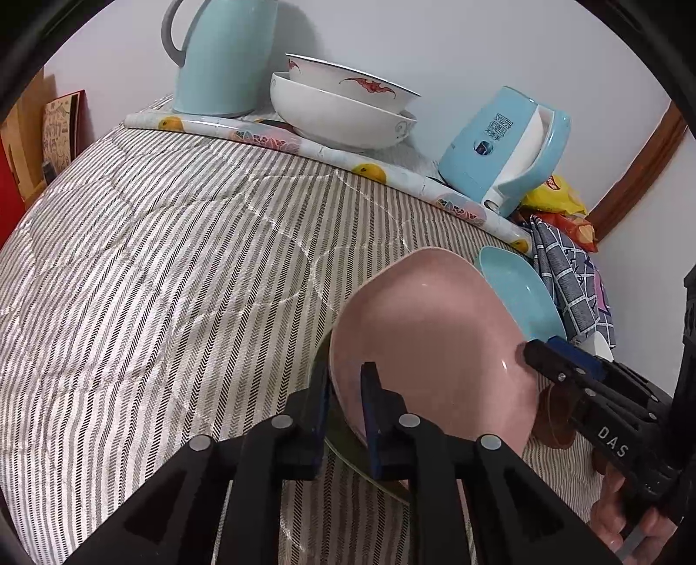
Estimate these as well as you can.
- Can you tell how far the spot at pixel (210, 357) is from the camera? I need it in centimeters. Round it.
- around 13 cm
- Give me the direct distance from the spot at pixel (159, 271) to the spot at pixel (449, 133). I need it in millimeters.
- around 482 mm
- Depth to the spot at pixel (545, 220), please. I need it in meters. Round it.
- around 0.38 m
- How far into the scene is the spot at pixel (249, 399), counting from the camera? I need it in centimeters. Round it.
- around 13 cm
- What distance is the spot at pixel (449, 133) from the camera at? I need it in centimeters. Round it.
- around 38 cm
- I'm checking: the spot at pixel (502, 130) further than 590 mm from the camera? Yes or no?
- no
